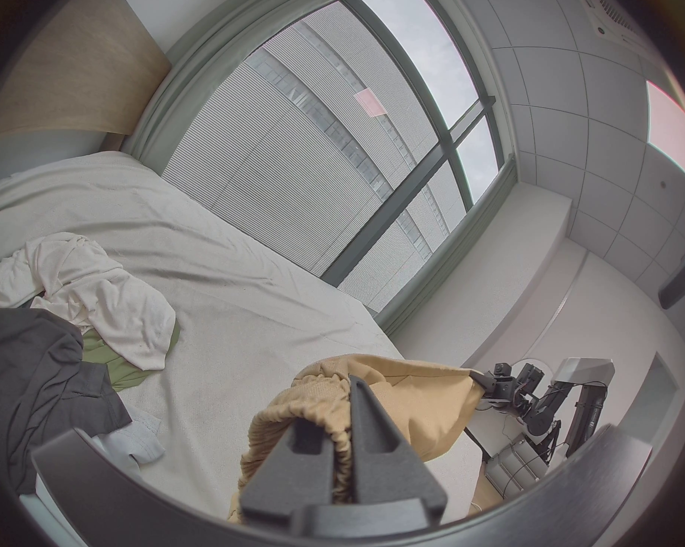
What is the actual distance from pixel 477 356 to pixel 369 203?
6.377 feet

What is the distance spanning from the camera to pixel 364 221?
4.972 ft

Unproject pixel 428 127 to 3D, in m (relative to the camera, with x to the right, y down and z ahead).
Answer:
(0.725, -1.229, 1.311)

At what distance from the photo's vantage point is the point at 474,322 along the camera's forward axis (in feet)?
5.535

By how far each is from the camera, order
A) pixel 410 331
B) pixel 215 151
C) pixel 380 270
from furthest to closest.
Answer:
1. pixel 410 331
2. pixel 380 270
3. pixel 215 151

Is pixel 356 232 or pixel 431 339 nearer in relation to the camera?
pixel 356 232

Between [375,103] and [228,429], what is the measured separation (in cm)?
168.6

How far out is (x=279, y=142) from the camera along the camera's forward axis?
0.965 meters

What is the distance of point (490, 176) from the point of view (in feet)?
6.167

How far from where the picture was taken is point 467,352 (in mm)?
1612

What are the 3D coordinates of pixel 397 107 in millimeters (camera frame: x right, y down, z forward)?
(410, -1223, 1127)

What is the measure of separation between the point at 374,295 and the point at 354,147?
1279 millimetres

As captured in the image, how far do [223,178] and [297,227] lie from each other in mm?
554

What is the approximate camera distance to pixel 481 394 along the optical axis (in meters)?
0.301

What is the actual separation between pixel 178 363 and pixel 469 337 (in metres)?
2.146

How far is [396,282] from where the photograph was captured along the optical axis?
189.3 centimetres

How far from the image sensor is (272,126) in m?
0.898

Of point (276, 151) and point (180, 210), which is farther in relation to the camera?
point (276, 151)

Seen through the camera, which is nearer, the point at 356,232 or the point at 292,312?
the point at 292,312

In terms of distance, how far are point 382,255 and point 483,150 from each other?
1726 millimetres

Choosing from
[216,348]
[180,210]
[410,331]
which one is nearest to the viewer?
[216,348]

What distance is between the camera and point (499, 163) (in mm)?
1851

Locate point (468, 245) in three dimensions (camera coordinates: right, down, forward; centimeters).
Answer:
(140.0, -31.7, 192.6)
